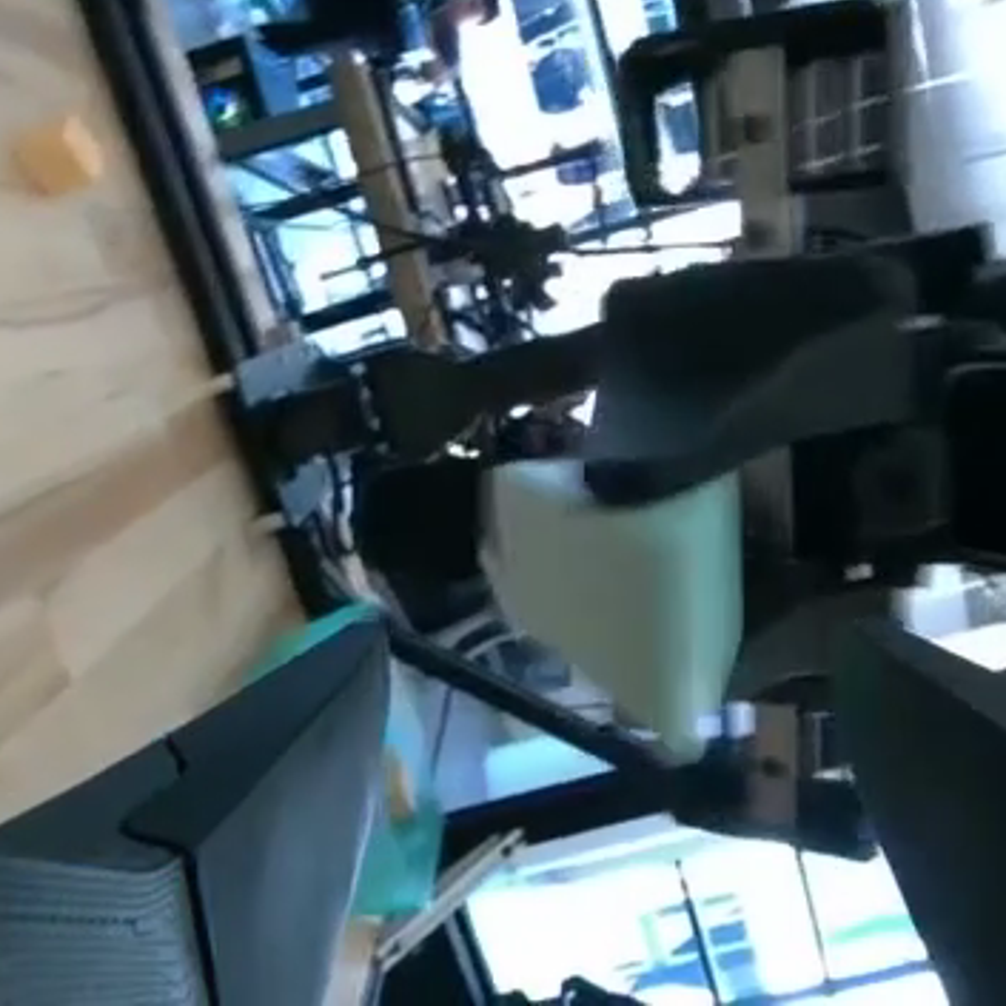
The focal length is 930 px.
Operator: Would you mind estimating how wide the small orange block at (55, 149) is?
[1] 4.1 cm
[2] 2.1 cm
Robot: 1
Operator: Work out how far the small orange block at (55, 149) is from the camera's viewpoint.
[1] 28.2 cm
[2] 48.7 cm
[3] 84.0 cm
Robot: 2
